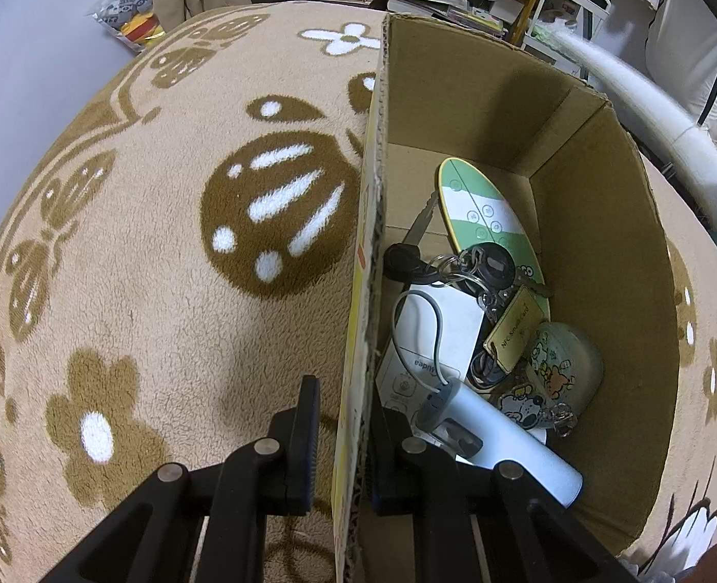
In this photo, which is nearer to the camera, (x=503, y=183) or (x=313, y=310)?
(x=313, y=310)

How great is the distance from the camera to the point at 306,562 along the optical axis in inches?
5.35

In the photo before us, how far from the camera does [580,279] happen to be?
6.35 inches

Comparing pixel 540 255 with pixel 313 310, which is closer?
pixel 313 310

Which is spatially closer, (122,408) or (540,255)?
(122,408)

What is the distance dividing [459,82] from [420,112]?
3.6cm

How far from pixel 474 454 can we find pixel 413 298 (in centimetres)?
8.8

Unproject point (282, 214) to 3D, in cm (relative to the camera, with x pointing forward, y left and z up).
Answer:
(19.1, 4.8, 4.9)

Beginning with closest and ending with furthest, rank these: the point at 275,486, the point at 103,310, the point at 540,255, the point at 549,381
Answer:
1. the point at 275,486
2. the point at 549,381
3. the point at 103,310
4. the point at 540,255

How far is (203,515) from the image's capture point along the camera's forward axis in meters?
0.06

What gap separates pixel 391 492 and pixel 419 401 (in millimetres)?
97

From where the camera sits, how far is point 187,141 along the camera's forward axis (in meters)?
0.21

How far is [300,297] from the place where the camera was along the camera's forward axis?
17.9 centimetres

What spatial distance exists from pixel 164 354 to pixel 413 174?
0.20 meters

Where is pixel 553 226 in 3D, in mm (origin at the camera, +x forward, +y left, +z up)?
(191, -139, 47)

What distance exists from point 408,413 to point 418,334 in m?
0.04

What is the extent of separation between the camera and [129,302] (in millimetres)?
168

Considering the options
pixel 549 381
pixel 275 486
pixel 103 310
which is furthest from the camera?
pixel 103 310

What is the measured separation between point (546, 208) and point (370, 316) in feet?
0.66

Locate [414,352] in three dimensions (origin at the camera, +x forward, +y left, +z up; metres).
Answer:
(0.164, -0.030, -0.032)

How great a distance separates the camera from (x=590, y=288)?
0.15m

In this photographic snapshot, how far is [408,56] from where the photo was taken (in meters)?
0.13

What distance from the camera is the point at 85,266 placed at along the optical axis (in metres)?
0.17
